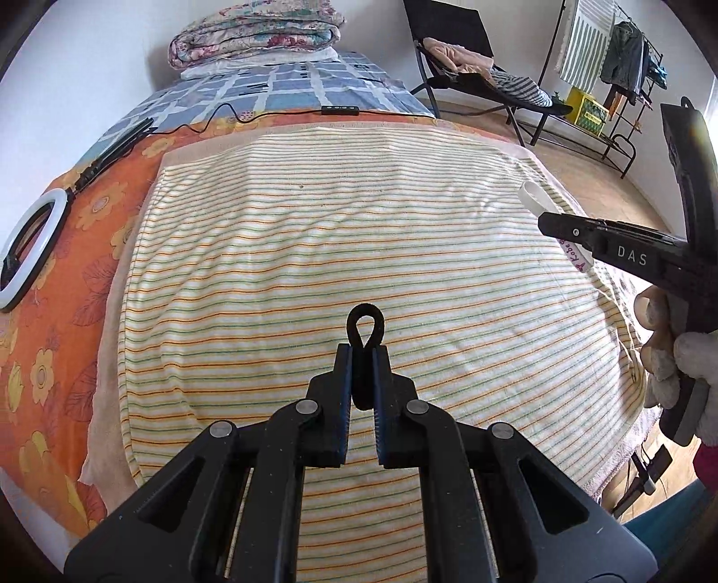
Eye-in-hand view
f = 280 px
Q: what is distance of the spot at pixel 548,136 to the camera
Reply in plain English.
A: It's 1509 mm away.
Q: From where the camera stands, is the spot at pixel 317,193 or the spot at pixel 523,353 closer? Reply in plain English.
A: The spot at pixel 523,353 is nearer.
Q: Please tell me the depth of the spot at pixel 546,388 as seen from the camera. Reply in plain English.
A: 174 mm or so.
